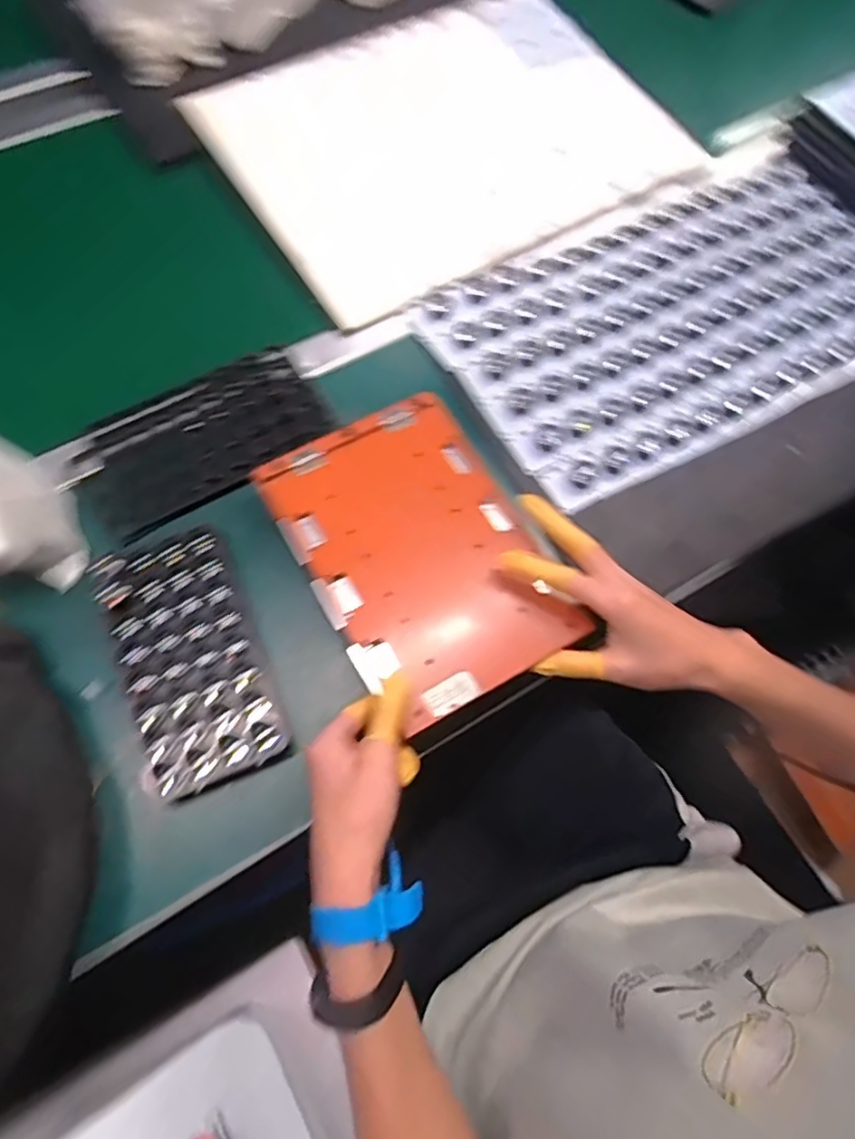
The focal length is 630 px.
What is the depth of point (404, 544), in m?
0.483
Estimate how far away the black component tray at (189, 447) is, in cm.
55.9
